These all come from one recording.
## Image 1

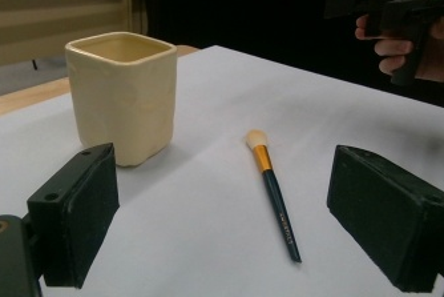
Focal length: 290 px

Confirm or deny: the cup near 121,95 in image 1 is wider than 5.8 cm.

Yes

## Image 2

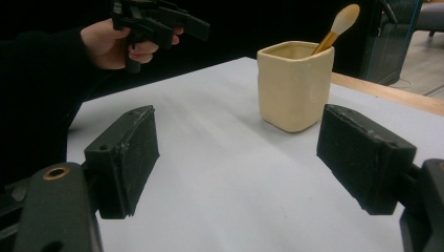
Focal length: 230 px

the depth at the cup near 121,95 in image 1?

Approximately 24 cm.

